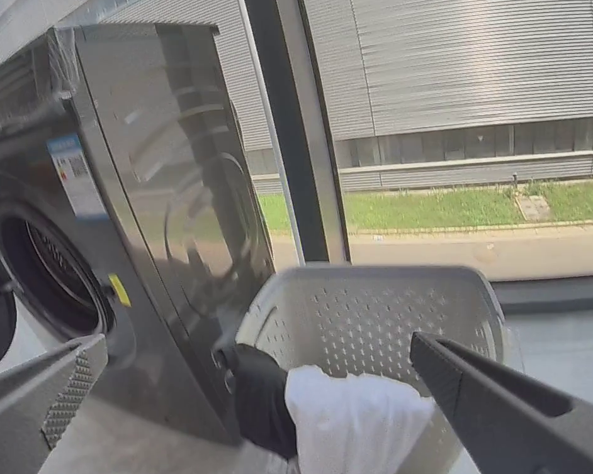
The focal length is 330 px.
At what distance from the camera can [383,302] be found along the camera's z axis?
630 millimetres

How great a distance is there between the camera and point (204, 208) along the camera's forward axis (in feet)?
1.79

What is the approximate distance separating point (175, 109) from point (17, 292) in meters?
0.62

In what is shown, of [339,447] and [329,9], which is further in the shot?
[329,9]

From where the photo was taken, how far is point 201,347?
1.796 feet

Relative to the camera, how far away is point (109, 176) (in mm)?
356

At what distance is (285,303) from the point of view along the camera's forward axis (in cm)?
67.6

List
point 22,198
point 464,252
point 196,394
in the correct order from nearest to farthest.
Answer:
point 22,198 → point 196,394 → point 464,252

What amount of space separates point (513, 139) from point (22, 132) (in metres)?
0.91

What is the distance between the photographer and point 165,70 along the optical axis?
16.26 inches

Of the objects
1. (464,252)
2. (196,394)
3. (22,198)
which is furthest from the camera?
(464,252)

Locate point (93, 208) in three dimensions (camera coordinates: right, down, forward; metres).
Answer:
(-0.251, -0.028, 0.360)

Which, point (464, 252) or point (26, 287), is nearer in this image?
point (26, 287)

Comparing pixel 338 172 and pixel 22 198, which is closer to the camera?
pixel 22 198

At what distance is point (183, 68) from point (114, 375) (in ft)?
2.12

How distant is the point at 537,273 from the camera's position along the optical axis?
779mm

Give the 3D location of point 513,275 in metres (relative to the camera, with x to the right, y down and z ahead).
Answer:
(0.570, 0.118, 0.799)

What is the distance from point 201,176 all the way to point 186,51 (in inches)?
8.27

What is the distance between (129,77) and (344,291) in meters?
0.53

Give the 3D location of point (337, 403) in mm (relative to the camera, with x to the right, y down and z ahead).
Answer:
(54, 213, 406)

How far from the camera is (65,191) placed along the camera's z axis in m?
0.35

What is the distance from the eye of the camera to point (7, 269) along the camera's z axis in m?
0.58

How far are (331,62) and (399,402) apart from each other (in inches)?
25.37
